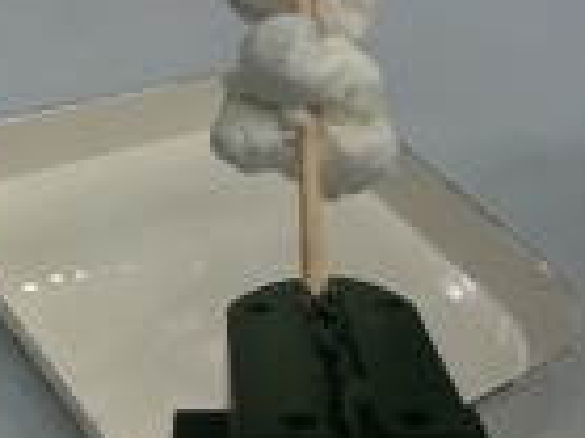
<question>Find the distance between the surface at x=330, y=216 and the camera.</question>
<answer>Approx. 0.303 meters.</answer>
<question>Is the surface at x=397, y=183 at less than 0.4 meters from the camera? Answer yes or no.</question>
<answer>Yes.</answer>
